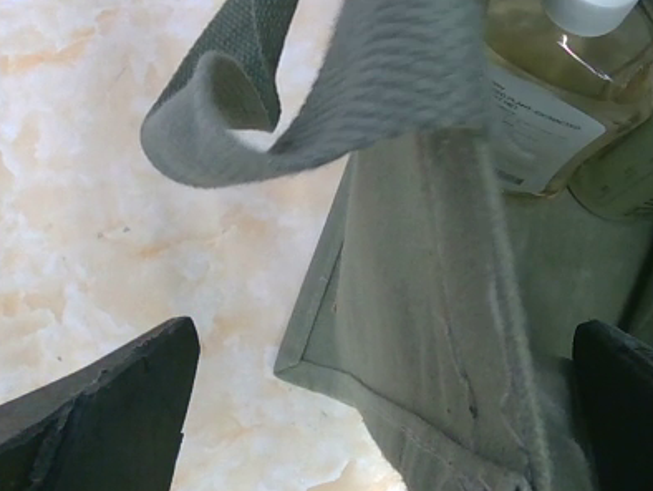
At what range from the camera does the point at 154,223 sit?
0.37m

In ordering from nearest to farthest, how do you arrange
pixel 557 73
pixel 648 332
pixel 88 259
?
pixel 557 73 < pixel 648 332 < pixel 88 259

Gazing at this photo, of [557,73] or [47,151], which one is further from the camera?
[47,151]

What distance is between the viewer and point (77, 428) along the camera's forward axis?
3.82 inches

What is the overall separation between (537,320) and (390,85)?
0.997ft

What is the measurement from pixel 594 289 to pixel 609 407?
0.812 feet

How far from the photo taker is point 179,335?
0.14 meters

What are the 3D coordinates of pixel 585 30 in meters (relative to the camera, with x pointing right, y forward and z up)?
(0.086, 0.208, 0.071)

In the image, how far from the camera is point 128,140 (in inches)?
14.79

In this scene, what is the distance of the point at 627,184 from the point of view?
0.31 m

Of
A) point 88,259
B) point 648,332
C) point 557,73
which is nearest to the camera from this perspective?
point 557,73

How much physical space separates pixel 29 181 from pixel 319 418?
207 mm

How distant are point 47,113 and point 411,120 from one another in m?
0.36

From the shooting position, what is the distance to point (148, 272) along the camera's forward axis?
1.182 feet

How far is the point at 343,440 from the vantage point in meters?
0.34

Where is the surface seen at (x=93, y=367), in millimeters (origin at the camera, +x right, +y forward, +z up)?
(-40, 115, -21)

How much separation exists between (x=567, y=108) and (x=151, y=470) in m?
0.19

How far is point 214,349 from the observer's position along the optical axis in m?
0.35

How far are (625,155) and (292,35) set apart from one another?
0.20 metres

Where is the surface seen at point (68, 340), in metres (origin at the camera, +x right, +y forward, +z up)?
(-0.136, 0.355, -0.051)

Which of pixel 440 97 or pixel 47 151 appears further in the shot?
pixel 47 151

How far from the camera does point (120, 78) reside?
38.3cm

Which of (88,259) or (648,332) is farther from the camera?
(88,259)
